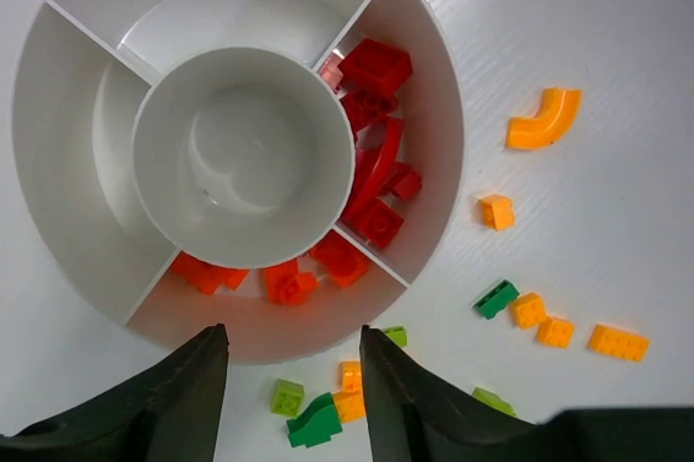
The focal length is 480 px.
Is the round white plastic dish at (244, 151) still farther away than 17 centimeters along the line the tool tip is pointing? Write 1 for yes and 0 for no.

0

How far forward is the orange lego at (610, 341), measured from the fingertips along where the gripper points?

about 7.4 centimeters

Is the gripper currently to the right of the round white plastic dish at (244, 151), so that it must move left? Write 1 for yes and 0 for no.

1

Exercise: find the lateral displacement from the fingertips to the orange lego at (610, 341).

18.8 centimeters to the right

